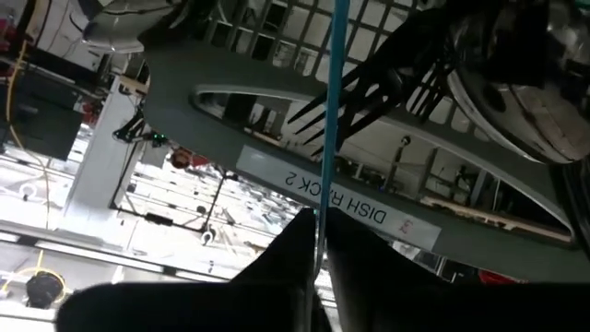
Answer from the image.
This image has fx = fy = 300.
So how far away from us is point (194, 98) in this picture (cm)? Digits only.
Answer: 14.8
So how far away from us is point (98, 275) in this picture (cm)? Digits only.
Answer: 302.4
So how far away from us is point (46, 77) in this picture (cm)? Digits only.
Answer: 208.0
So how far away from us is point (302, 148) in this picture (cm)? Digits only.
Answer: 14.3
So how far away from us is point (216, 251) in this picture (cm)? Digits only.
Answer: 358.0
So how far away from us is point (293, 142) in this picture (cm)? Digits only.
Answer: 14.2
